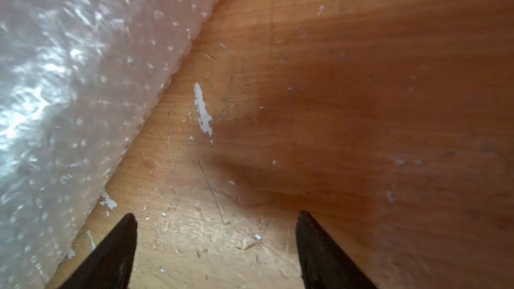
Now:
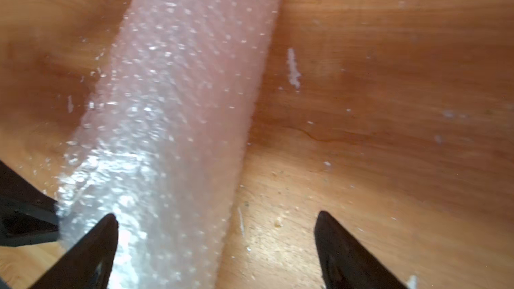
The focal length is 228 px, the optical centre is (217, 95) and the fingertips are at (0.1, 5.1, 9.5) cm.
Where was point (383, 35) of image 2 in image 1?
[305, 55]
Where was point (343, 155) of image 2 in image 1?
[274, 225]
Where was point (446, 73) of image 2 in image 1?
[389, 101]
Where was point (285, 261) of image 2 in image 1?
out of view
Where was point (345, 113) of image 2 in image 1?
[271, 167]
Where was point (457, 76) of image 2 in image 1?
[403, 105]
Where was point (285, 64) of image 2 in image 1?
[193, 106]
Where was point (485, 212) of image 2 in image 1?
out of view
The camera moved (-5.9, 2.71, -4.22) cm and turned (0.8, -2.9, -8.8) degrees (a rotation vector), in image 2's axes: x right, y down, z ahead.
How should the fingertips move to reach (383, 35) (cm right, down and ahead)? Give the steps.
In image 1: (305, 55)
Lens distortion: small
Without the rotation = (305, 55) rotated by (-0.8, 2.9, 8.8) degrees = (323, 73)
Shift in x = 323 − 383 = -60 px
Pixels from centre = 323 − 217 = 106 px
Depth = (focal length × move right − pixels from centre × move ahead) / shift = (228 × (-5.9) − 106 × (-4.22)) / (-60) = (-1345.2 − (-447.32)) / (-60) = -897.88 / (-60) = 15.0 cm
Right of the camera ≈ 10.9 cm
Down from the camera ≈ -3.7 cm
From the fingertips = (right, down, depth) − fingertips = (10.9, -3.7, 15.0) − (0.1, 5.1, 9.5) = (10.8, -8.8, 5.5) cm
Is that point where the fingertips would close? no
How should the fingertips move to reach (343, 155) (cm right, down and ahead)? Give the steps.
In image 1: (274, 225)
Lens distortion: small
Without the rotation = (274, 225) rotated by (-0.8, 2.9, 8.8) degrees = (266, 239)
Shift in y = 239 − 155 = 84 px
Pixels from centre = 239 − 95 = 144 px
Depth = (focal length × move down − pixels from centre × move ahead) / shift = (228 × 2.71 − 144 × (-4.22)) / 84 = (617.88 − (-607.68)) / 84 = 1225.56 / 84 = 14.6 cm
Right of the camera ≈ 8.0 cm
Down from the camera ≈ 3.6 cm
From the fingertips = (right, down, depth) − fingertips = (8.0, 3.6, 14.6) − (0.1, 5.1, 9.5) = (7.9, -1.5, 5.1) cm
Is that point where the fingertips would close? no
